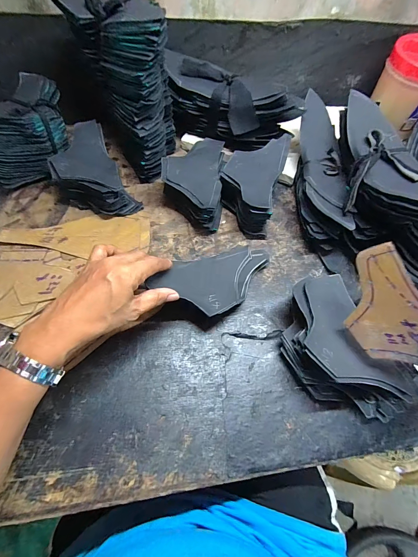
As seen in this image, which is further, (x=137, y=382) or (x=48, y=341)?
(x=137, y=382)

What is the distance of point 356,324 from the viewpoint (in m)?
0.304

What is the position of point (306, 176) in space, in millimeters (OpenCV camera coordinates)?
(152, -159, 444)

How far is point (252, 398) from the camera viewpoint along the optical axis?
13.20 inches

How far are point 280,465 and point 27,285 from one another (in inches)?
15.12

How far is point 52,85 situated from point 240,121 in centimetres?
31.6

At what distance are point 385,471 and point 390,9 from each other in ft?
2.914

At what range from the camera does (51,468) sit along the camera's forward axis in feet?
0.943

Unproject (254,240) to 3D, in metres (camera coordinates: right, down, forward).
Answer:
(0.073, -0.061, 0.454)

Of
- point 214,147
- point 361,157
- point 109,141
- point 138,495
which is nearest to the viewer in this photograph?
point 138,495

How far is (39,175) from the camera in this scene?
47.4 cm

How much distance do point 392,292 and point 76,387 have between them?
0.354 meters

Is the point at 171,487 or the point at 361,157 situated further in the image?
the point at 361,157

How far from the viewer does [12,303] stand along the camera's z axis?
0.372m

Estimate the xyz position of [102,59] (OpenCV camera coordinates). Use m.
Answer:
(-0.151, -0.309, 0.400)

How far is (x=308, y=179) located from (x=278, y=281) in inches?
6.64

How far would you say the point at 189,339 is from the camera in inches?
14.46

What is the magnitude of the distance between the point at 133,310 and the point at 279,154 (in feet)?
1.100

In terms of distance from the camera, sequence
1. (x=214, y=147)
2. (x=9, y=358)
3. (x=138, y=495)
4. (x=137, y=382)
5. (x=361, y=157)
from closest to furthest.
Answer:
(x=9, y=358)
(x=138, y=495)
(x=137, y=382)
(x=361, y=157)
(x=214, y=147)

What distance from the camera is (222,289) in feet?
1.205

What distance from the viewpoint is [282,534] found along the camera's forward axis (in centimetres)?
31.8

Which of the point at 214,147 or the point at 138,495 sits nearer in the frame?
the point at 138,495

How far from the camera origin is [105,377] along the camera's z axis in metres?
0.336
